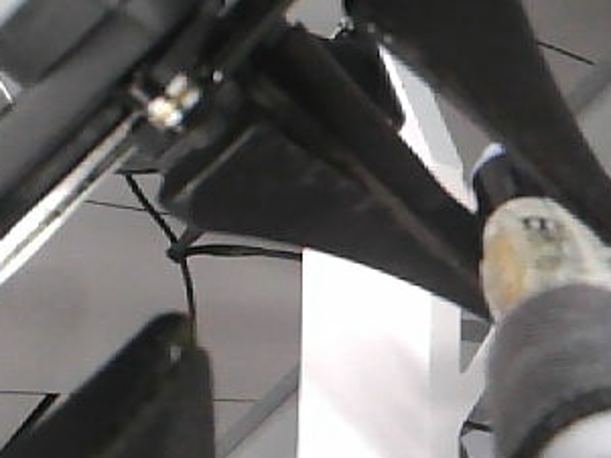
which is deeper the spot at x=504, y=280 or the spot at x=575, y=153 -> That would be the spot at x=575, y=153.
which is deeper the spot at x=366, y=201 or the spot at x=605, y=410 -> That would be the spot at x=366, y=201.
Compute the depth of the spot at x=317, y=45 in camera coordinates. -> 0.145 m, roughly.
